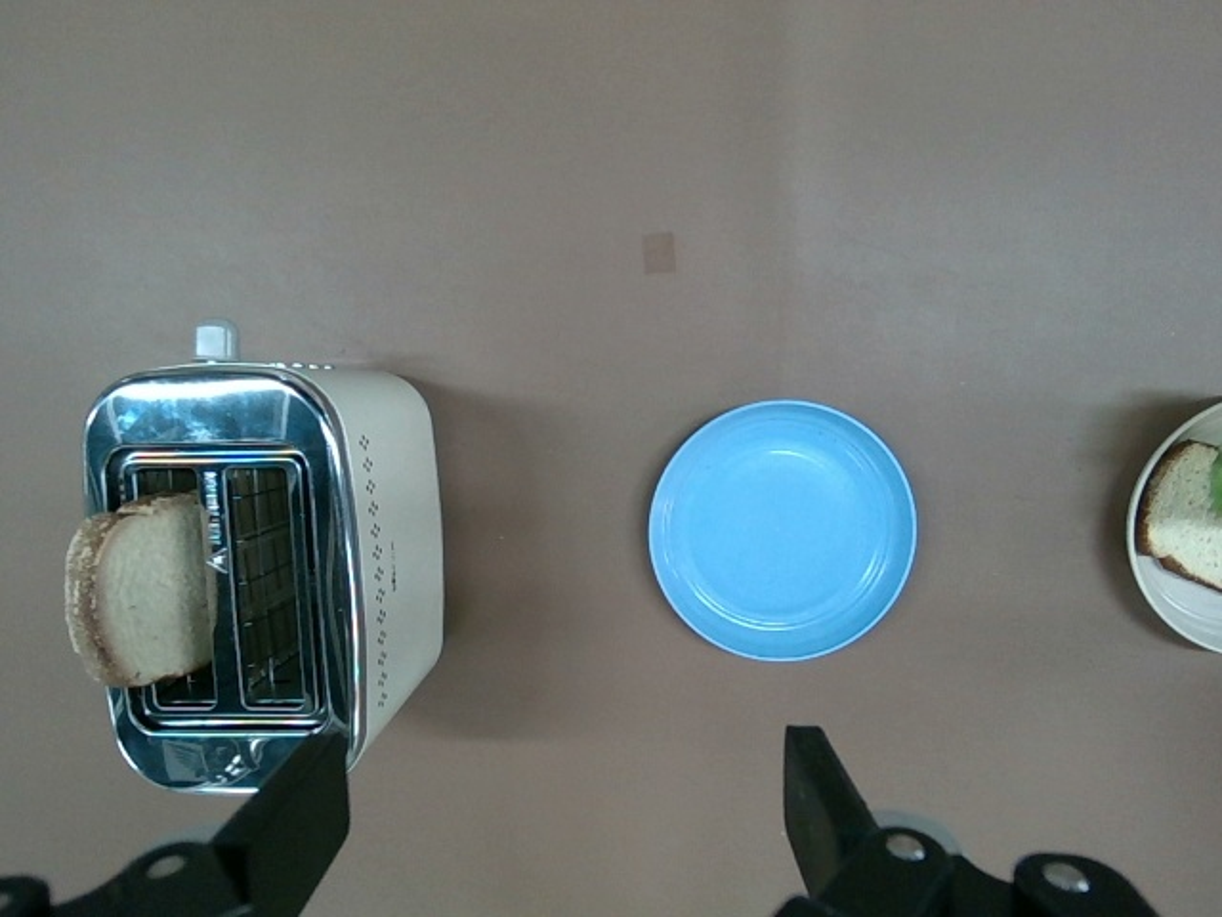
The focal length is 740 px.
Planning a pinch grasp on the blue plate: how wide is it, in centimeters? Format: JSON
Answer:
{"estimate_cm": 19.7}
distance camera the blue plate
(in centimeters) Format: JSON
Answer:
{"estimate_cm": 56.5}
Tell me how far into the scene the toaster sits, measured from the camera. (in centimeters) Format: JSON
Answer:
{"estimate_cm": 40.1}
